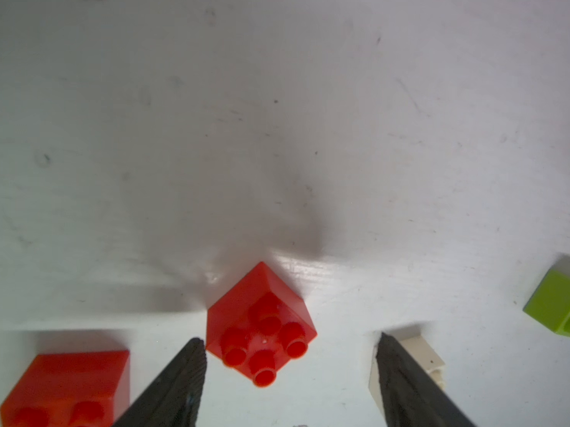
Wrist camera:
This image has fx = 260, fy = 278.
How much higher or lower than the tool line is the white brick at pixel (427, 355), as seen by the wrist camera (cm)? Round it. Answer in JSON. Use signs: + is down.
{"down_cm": 5}
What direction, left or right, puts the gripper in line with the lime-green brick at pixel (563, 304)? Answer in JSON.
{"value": "right"}
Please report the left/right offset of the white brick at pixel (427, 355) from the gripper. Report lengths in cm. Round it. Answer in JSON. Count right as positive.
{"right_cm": 7}
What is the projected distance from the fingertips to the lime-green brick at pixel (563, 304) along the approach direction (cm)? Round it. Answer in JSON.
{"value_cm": 5}
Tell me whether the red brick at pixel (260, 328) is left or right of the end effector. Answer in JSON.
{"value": "left"}
